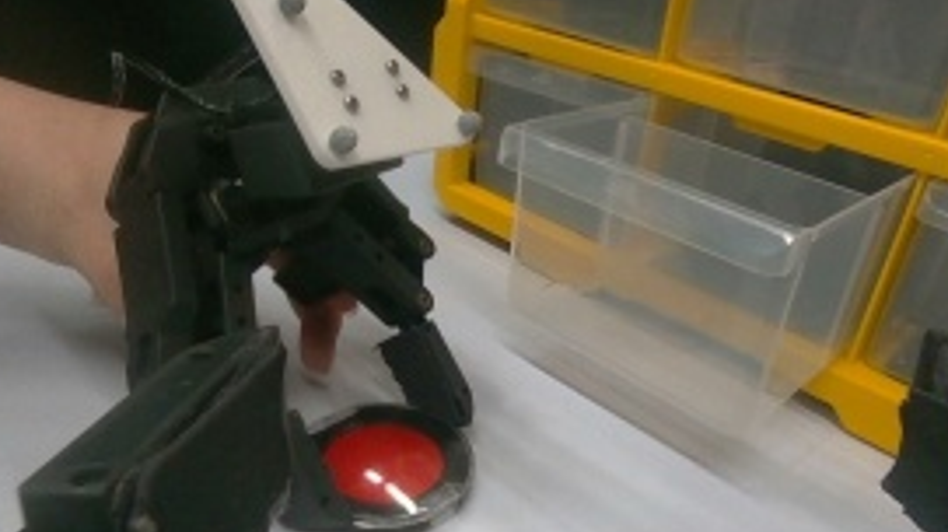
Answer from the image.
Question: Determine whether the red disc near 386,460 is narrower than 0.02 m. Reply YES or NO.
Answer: NO

